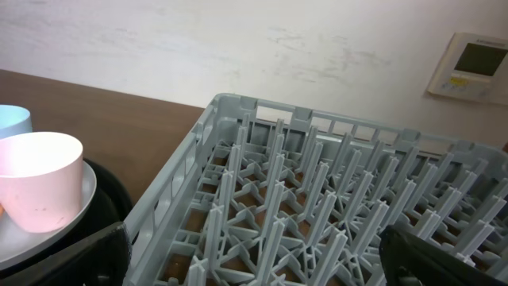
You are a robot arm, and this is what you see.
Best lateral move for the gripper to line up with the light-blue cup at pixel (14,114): left.
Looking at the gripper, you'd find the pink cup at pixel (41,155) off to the left in this shot.
